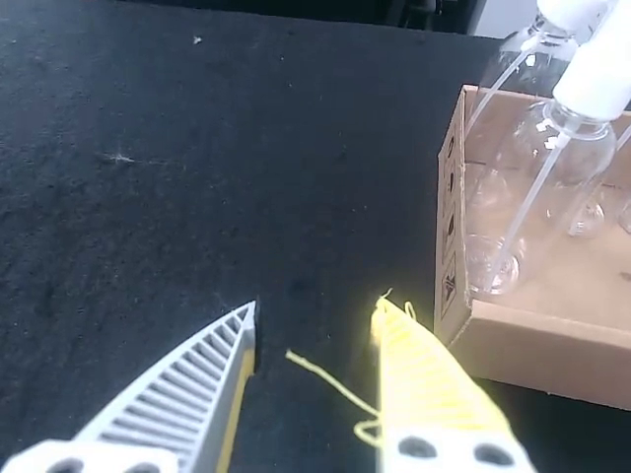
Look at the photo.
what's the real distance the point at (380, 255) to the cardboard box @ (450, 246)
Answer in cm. 4.2 centimeters
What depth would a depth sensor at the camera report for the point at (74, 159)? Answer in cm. 27.7 centimeters
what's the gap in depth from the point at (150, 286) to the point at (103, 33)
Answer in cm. 14.4 centimeters
